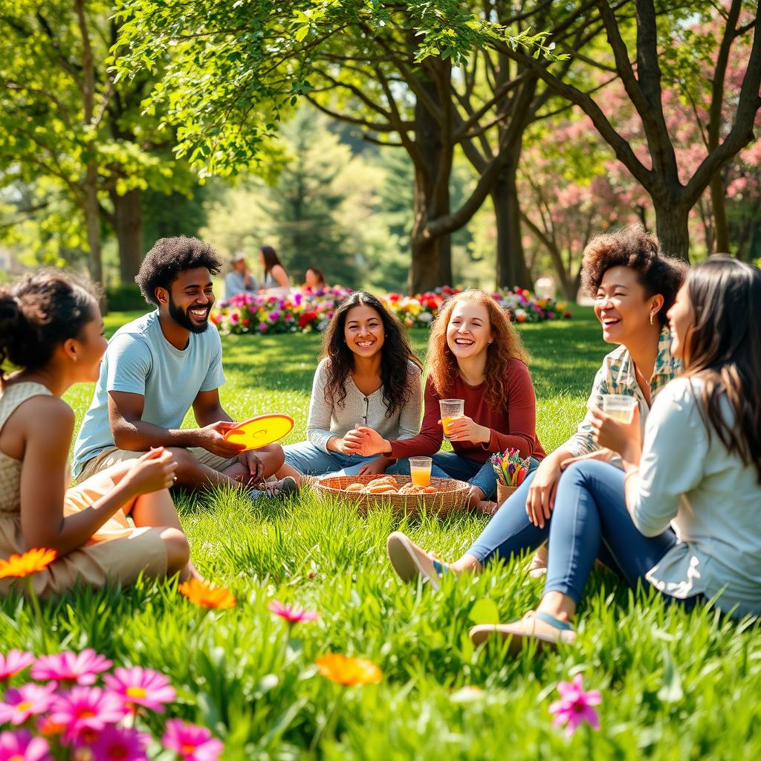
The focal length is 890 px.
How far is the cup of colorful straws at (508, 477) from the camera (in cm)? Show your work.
Edges: (500, 451), (500, 505)
Actual size ≈ 27.4 cm
Size in pixels = 505 − 451 = 54 px
Depth = focal length × actual size / size in pixels = 890 × 27.4 / 54 = 451.6 cm
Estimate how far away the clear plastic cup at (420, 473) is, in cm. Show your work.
Edges: (421, 456), (421, 487)
Actual size ≈ 15.9 cm
Size in pixels = 487 − 456 = 31 px
Depth = focal length × actual size / size in pixels = 890 × 15.9 / 31 = 456.5 cm
